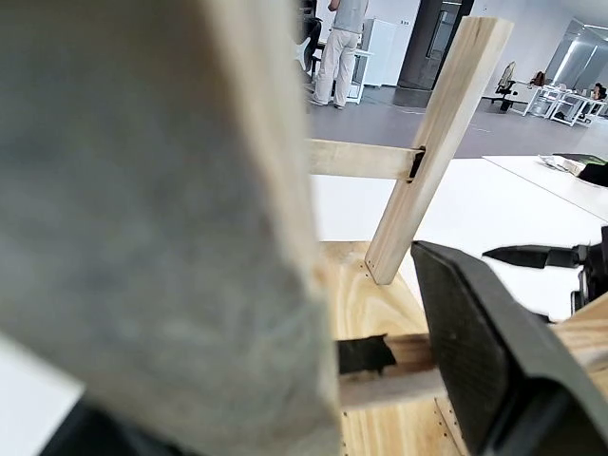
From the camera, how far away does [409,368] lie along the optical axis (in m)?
0.083

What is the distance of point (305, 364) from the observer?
6.1cm

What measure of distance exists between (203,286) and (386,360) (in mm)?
58

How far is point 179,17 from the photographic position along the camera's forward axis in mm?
43

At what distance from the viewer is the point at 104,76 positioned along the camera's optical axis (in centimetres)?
4.2

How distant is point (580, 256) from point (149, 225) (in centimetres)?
32.2

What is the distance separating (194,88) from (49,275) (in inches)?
1.43

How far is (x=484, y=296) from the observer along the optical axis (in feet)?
0.199

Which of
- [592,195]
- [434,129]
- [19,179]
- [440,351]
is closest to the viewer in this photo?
[19,179]

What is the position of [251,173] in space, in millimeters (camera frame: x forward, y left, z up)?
(47, 11, 11)

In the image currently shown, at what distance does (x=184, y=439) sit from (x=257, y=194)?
1.84 inches

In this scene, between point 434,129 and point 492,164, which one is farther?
point 492,164

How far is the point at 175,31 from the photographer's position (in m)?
0.043

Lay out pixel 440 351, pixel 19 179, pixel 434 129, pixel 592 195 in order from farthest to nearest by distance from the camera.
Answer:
pixel 592 195 → pixel 434 129 → pixel 440 351 → pixel 19 179

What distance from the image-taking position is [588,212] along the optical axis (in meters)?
0.644

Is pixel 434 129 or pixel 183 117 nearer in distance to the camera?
pixel 183 117

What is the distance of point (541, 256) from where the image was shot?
27.2cm

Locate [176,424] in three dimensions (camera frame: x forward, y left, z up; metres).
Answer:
(0.051, 0.025, -0.032)

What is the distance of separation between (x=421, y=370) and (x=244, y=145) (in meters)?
0.076

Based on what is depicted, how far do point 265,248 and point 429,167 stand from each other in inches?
7.54

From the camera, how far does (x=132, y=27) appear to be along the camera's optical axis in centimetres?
4.2

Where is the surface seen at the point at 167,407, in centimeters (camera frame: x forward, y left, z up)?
(5.0, 2.6, -2.9)

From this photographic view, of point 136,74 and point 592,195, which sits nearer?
point 136,74
